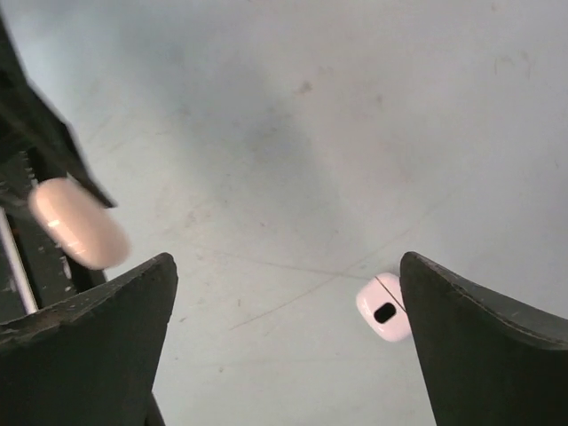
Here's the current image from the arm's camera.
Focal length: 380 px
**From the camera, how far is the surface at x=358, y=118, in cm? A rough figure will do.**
36

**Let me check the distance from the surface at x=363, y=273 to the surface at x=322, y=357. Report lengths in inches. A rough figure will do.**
3

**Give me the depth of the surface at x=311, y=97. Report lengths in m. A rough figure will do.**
0.37

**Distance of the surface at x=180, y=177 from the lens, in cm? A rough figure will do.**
39

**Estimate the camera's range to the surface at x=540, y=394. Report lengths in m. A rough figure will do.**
0.06

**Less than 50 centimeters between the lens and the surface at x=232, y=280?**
yes

